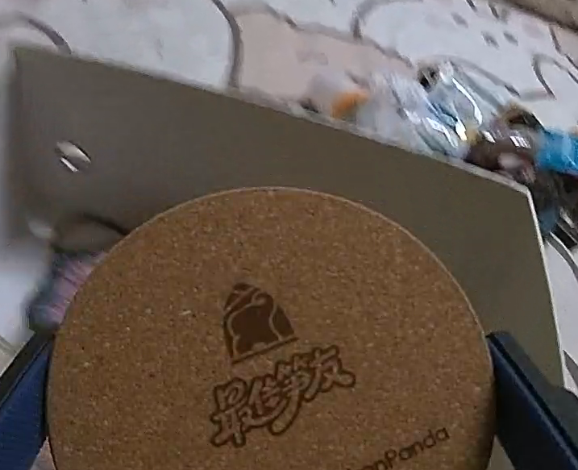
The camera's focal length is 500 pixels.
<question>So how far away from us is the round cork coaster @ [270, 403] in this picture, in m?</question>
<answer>Roughly 0.094 m from the viewpoint.</answer>
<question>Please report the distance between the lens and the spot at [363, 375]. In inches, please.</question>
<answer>It's roughly 3.8 in from the lens.</answer>
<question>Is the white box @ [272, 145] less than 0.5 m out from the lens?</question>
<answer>Yes.</answer>
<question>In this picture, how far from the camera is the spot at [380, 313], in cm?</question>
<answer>I'd estimate 10.2 cm.</answer>
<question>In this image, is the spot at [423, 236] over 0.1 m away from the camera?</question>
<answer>Yes.</answer>
